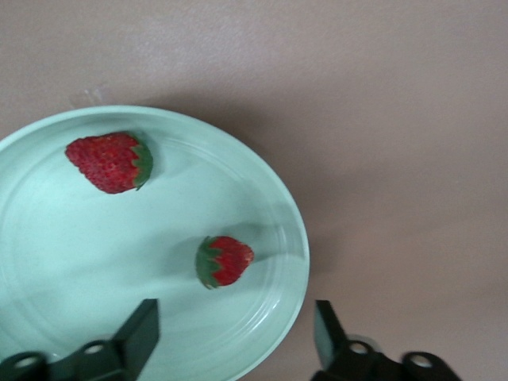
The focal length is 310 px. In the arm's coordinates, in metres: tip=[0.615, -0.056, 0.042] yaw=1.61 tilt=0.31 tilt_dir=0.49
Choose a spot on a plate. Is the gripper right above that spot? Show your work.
Plate: at (85, 252)
Spot straight below the gripper: (233, 281)
Gap right in the image: about -0.089 m
Gap up in the image: about 0.019 m
Image right, in the arm's axes = (cos(yaw), sin(yaw)) = (cos(1.61), sin(1.61)) = (-0.039, 0.999)
Image up, in the arm's axes = (-sin(yaw), cos(yaw)) = (-0.999, -0.039)
Move = gap right * image right + gap up * image up = -0.089 * (-0.039, 0.999) + 0.019 * (-0.999, -0.039) = (-0.016, -0.090) m
Target = tip + move = (0.615, -0.056) + (-0.016, -0.090) = (0.599, -0.146) m
Length of the move = sqrt((-0.016)^2 + (-0.090)^2) = 0.091 m
Lined up (within 0.02 m)? 0.091 >= 0.02, so no
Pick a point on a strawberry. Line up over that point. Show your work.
Strawberry: at (113, 160)
Spot straight below the gripper: (233, 281)
Gap right in the image: about -0.056 m
Gap up in the image: about 0.079 m
Image right, in the arm's axes = (cos(yaw), sin(yaw)) = (cos(1.61), sin(1.61)) = (-0.039, 0.999)
Image up, in the arm's axes = (-sin(yaw), cos(yaw)) = (-0.999, -0.039)
Move = gap right * image right + gap up * image up = -0.056 * (-0.039, 0.999) + 0.079 * (-0.999, -0.039) = (-0.077, -0.059) m
Target = tip + move = (0.615, -0.056) + (-0.077, -0.059) = (0.538, -0.115) m
Length of the move = sqrt((-0.077)^2 + (-0.059)^2) = 0.097 m
Lined up already (within 0.02 m)? 0.097 >= 0.02, so no
